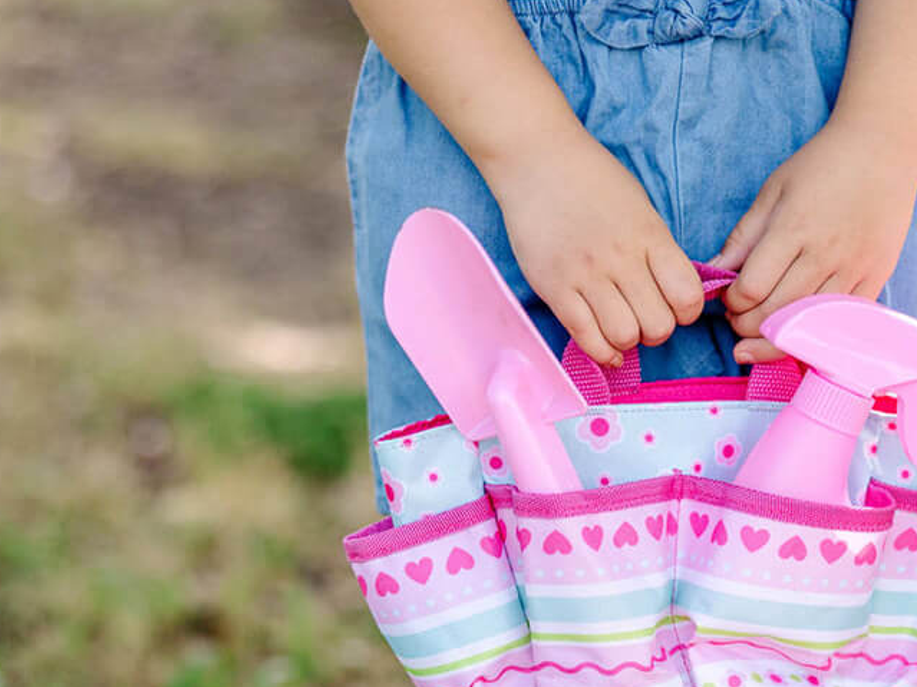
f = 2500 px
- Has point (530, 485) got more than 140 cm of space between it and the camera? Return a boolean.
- false
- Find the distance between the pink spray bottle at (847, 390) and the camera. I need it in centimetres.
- 94.6 cm
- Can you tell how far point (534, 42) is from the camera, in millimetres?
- 987 mm
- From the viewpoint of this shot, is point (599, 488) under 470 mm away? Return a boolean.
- false
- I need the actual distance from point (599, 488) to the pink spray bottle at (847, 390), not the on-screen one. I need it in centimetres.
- 10.1 cm
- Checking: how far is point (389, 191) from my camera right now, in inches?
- 39.9 in
